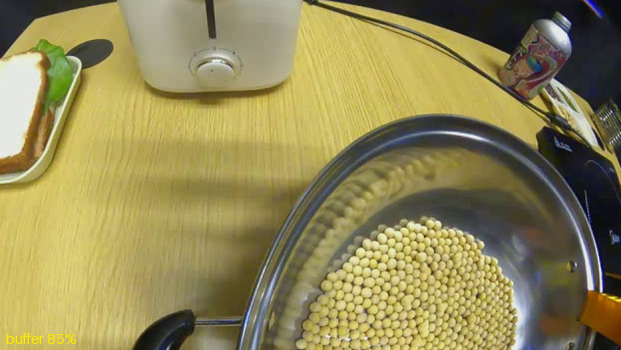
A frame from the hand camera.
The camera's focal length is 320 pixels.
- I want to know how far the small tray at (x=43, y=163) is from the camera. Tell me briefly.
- Close to 0.164 m.
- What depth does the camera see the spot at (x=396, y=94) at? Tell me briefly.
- Roughly 0.288 m.
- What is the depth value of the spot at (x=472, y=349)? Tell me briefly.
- 0.175 m from the camera.
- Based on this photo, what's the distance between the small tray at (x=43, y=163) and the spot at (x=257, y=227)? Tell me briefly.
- I get 0.160 m.
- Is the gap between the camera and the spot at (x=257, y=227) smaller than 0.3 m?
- yes
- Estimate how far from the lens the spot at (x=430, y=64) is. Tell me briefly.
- About 0.338 m.
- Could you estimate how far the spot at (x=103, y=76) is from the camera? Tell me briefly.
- Somewhere near 0.233 m.
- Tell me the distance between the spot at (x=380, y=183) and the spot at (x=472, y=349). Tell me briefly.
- roughly 0.151 m
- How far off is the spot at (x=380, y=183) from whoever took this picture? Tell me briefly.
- 0.169 m or so.
